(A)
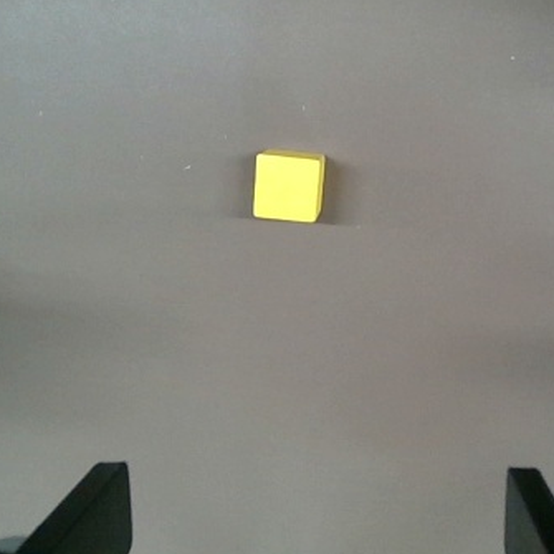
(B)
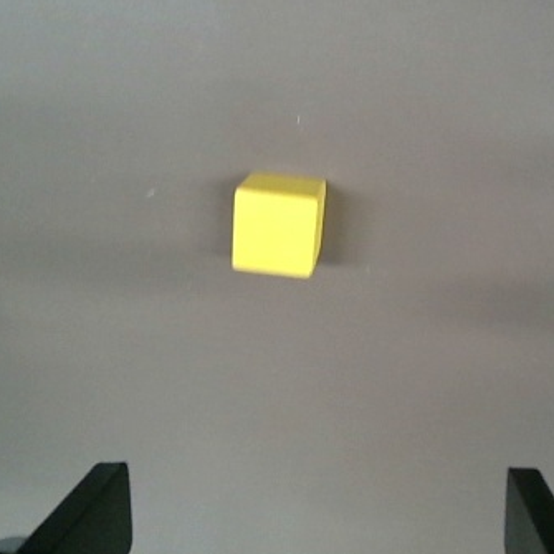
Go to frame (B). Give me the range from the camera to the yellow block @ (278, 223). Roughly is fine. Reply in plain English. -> Looks like 38 centimetres.
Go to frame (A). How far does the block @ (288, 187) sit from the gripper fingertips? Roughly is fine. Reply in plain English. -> I estimate 35 centimetres.
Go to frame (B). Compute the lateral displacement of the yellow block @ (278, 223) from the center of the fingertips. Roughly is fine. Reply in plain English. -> For the yellow block @ (278, 223): 4 centimetres to the left.
